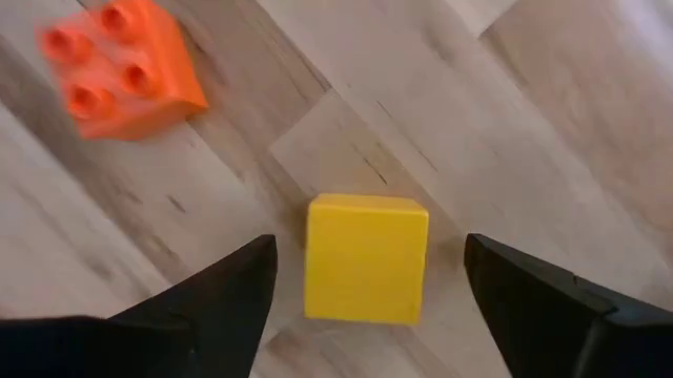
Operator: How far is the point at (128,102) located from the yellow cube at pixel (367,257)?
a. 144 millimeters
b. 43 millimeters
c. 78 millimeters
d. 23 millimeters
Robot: c
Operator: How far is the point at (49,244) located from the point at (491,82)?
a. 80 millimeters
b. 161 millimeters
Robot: b
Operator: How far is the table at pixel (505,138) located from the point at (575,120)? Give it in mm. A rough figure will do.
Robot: 23 millimeters
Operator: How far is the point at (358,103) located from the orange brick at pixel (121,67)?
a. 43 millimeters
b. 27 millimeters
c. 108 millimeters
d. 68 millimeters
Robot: d
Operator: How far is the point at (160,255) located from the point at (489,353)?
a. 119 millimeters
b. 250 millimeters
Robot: a
